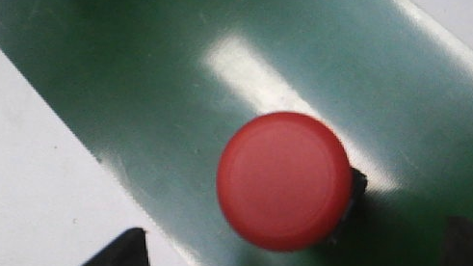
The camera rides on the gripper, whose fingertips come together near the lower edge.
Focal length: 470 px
shift to point the gripper at the red button seen at (285, 174)	left by 0.5 centimetres and up by 1.2 centimetres
fingers to the red button seen at (285, 174) forward along the gripper's axis	2.2 centimetres
